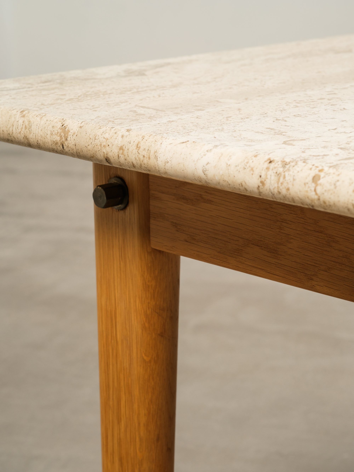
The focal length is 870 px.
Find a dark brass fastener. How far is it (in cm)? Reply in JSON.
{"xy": [112, 194], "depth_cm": 54.5}
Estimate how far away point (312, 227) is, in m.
0.476
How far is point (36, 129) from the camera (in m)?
0.492
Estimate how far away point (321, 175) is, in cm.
39.0
